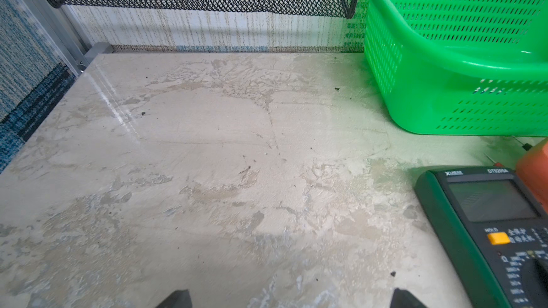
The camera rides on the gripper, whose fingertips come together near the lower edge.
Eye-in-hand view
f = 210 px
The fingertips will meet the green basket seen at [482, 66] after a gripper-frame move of 0.136 m right, 0.088 m up and 0.106 m forward.
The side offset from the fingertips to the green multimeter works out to 0.154 m right.
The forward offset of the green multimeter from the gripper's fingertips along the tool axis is 0.027 m.
